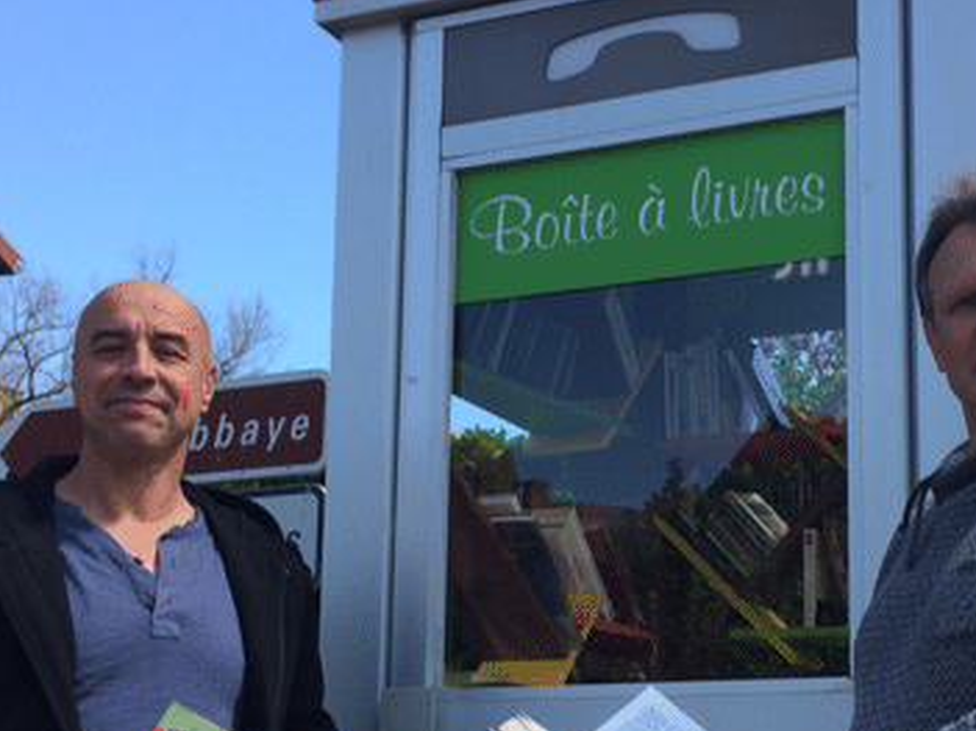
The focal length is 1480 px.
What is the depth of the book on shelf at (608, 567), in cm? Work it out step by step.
Opposite edges: (594, 521), (630, 626)
Real span ≈ 22.7 cm
Apparent span = √((630 − 594)² + (626 − 521)²) = 111 px
Depth = focal length × real span ÷ apparent span = 1480 × 22.7 ÷ 111 = 302.7 cm
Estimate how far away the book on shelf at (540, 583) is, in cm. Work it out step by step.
Opposite edges: (502, 522), (574, 646)
Real span ≈ 29.9 cm
Apparent span = √((574 − 502)² + (646 − 522)²) = 143 px
Depth = focal length × real span ÷ apparent span = 1480 × 29.9 ÷ 143 = 309.5 cm
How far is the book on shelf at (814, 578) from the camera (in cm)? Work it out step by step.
Opposite edges: (813, 527), (812, 627)
Real span ≈ 19.5 cm
Apparent span = √((813 − 812)² + (627 − 527)²) = 100 px
Depth = focal length × real span ÷ apparent span = 1480 × 19.5 ÷ 100 = 288.6 cm
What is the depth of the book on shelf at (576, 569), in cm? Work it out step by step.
Opposite edges: (561, 506), (610, 618)
Real span ≈ 25.5 cm
Apparent span = √((610 − 561)² + (618 − 506)²) = 122 px
Depth = focal length × real span ÷ apparent span = 1480 × 25.5 ÷ 122 = 309.3 cm
